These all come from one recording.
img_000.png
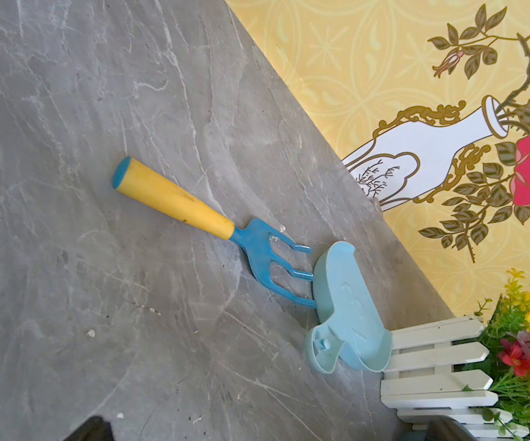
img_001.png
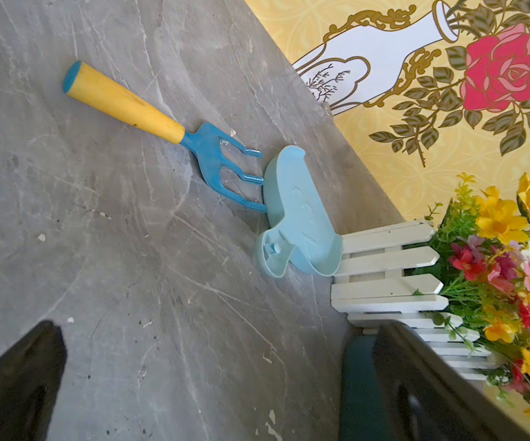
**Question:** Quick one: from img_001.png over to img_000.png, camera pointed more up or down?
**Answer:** up

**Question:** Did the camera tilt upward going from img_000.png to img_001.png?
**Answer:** no

